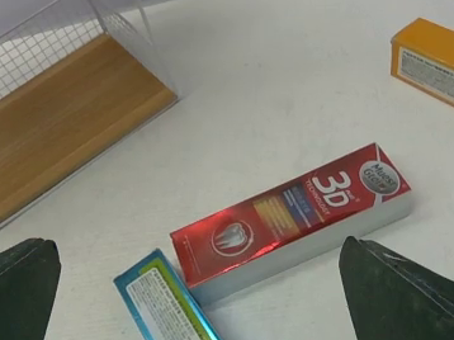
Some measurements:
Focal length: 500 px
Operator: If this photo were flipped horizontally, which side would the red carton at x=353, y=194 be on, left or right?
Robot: Left.
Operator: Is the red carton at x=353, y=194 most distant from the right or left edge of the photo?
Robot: Left.
